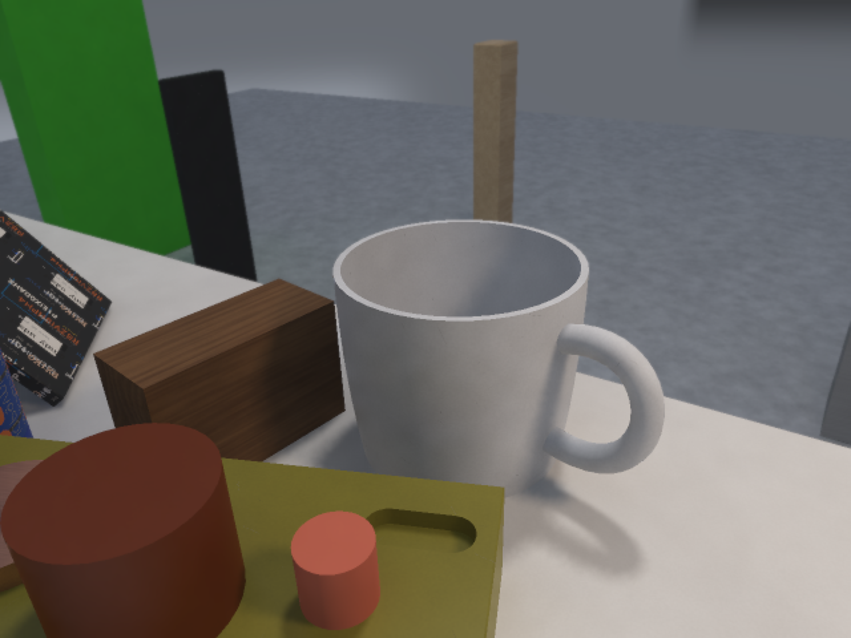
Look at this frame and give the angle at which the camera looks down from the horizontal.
28°
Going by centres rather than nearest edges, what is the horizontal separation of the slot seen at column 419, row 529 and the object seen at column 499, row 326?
8.6 centimetres
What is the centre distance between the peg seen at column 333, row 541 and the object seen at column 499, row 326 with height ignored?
11.1 centimetres
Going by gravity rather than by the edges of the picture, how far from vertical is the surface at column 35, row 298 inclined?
35°
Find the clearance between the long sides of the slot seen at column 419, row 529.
1.3 centimetres
